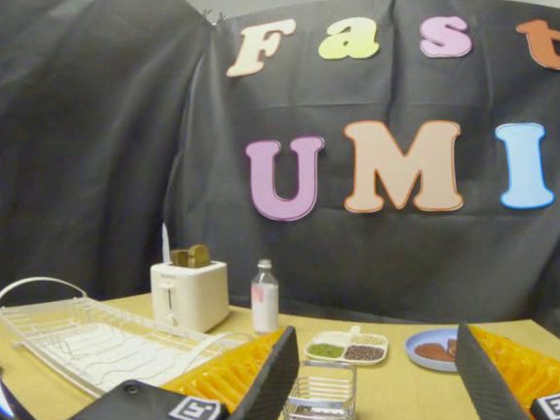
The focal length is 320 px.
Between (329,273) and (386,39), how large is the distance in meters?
0.973

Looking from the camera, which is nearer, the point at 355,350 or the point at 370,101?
the point at 355,350

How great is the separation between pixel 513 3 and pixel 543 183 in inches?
35.97

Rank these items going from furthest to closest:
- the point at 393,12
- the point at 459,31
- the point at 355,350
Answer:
the point at 393,12, the point at 459,31, the point at 355,350

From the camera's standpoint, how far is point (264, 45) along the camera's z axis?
115.8 centimetres

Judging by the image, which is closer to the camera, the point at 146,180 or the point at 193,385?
the point at 193,385

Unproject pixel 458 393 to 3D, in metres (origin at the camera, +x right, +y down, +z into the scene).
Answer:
(0.240, 0.328, 0.346)

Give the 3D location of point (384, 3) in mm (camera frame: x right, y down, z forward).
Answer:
(340, -978, 987)

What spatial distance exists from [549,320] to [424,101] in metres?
0.882

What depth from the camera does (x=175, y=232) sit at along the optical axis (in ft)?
3.852

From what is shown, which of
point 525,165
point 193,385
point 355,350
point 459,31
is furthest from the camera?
point 459,31

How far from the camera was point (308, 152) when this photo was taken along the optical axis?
3.378ft

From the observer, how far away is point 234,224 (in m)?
1.114

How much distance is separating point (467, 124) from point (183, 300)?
3.109 ft

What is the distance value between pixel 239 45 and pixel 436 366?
1438mm

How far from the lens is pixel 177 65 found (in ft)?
3.619

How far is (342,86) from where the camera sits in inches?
39.47

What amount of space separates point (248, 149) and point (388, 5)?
2.851 ft

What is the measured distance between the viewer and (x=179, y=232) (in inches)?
46.18

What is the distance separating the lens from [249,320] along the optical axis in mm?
778

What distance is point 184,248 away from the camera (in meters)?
1.166

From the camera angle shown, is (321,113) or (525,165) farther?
(321,113)

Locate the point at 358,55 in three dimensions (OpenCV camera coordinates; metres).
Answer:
(0.241, -0.640, 0.995)
